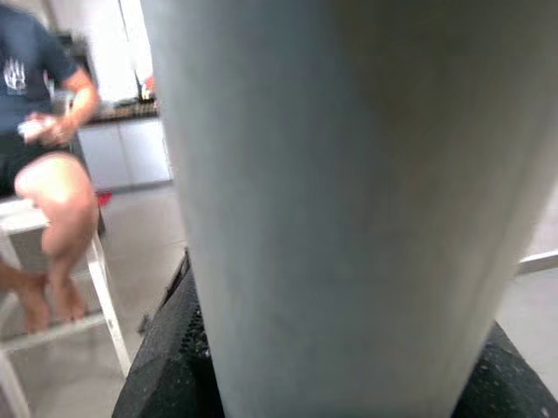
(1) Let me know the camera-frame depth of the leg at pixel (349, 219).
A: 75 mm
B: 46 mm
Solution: B
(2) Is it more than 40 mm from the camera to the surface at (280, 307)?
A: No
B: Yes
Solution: B
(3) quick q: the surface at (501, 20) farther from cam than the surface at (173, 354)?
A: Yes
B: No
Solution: B
